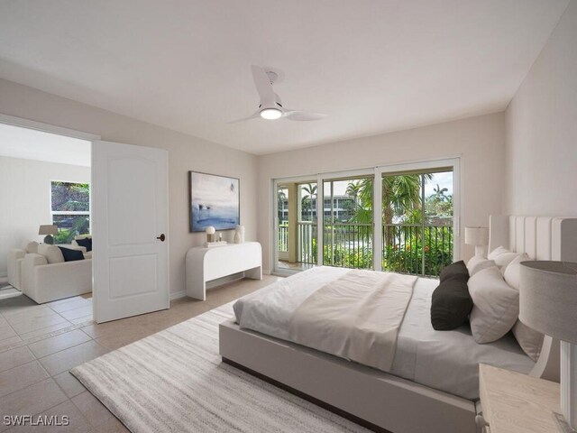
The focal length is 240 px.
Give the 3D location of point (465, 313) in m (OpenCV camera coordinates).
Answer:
(1.07, 0.58, 1.46)

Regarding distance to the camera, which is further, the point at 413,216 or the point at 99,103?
the point at 413,216

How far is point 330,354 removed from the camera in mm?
1604

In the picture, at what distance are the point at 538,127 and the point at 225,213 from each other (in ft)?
13.8

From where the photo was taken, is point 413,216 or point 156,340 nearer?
point 156,340

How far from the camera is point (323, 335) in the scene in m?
1.61

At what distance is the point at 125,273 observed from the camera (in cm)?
306

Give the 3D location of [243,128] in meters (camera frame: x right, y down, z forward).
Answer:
(-0.67, -1.33, 3.66)

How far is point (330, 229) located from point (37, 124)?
4.32m

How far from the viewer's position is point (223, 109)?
9.89 feet

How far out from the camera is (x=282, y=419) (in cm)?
154

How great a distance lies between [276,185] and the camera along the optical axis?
5.32m

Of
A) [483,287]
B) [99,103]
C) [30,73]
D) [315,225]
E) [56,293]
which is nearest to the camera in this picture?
[483,287]

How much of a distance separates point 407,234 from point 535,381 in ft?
10.9

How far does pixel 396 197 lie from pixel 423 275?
4.65 ft

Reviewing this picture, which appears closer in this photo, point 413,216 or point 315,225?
point 413,216

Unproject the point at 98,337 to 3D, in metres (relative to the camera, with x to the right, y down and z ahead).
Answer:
(-1.99, 1.27, 2.54)

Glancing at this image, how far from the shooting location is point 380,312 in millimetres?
1737

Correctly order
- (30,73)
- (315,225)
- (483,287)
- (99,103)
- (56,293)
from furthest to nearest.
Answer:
(315,225)
(56,293)
(99,103)
(30,73)
(483,287)

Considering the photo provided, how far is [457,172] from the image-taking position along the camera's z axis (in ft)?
11.3

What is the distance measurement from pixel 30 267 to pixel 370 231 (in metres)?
5.48

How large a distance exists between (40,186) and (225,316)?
593 centimetres

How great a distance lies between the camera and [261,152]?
515 centimetres
